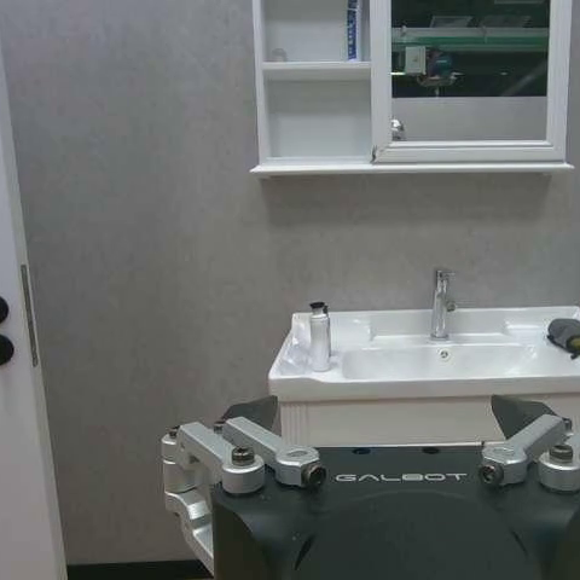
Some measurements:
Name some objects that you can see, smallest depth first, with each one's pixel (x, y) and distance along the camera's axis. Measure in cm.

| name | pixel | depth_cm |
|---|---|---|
| white door | [494, 128] | 117.9 |
| white mirror cabinet | [343, 86] | 120.5 |
| silver faucet | [444, 303] | 123.4 |

